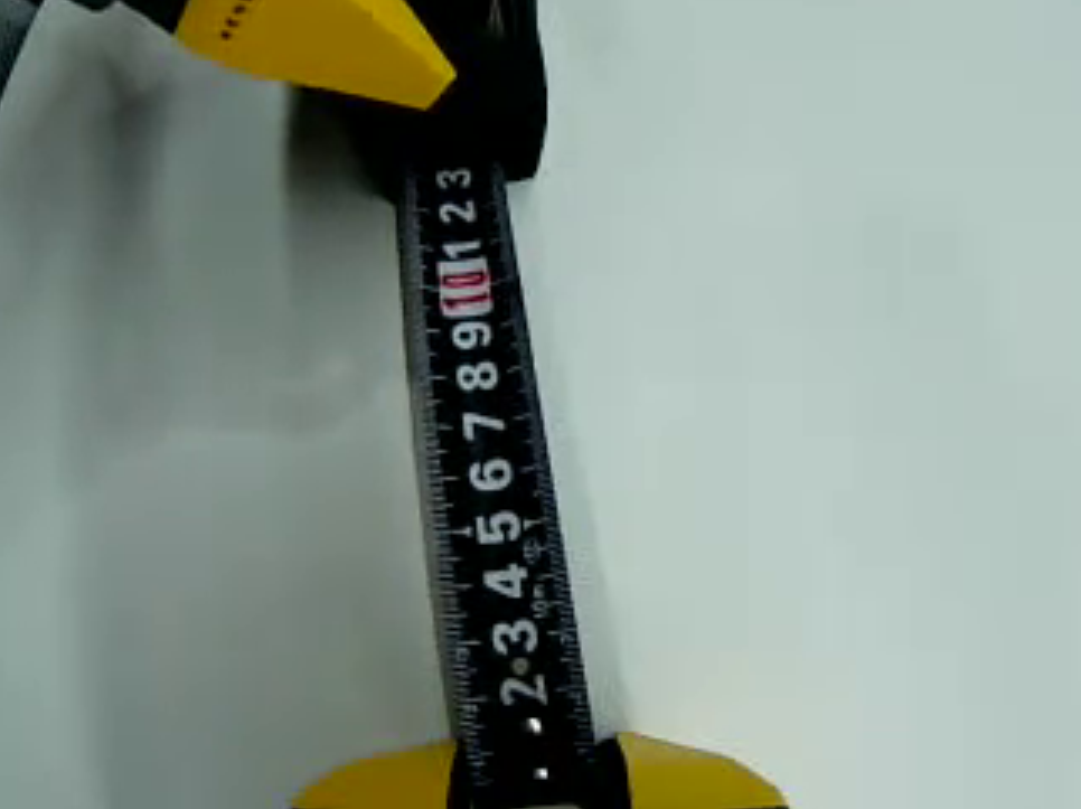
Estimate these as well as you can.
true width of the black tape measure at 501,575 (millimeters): 23
